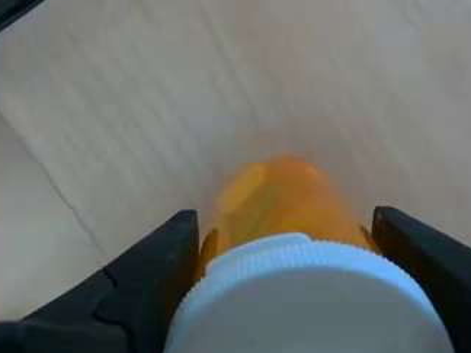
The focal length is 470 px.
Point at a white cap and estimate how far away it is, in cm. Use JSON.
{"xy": [308, 329], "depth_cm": 6.4}
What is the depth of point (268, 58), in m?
0.15
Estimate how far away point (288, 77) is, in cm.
14.8
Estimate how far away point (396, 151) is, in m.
0.15
